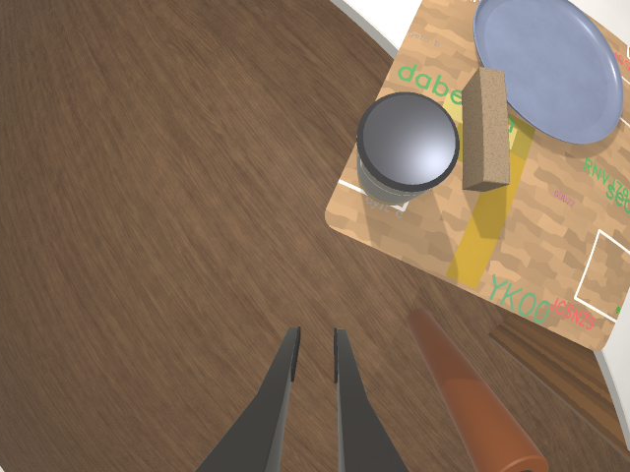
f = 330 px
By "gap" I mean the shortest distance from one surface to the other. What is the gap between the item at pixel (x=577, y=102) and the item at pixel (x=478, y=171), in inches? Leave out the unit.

0.4

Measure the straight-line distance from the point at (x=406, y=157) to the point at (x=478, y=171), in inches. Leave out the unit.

4.2

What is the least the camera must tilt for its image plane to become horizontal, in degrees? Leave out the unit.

8

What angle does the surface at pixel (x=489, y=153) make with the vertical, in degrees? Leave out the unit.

89

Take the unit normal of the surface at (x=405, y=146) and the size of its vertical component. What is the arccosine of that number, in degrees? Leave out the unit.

0

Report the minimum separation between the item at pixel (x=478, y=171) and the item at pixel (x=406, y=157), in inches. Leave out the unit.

1.6

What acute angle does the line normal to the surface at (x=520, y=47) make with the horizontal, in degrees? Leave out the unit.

90

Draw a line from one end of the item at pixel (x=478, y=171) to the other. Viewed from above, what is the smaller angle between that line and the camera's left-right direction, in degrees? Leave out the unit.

86

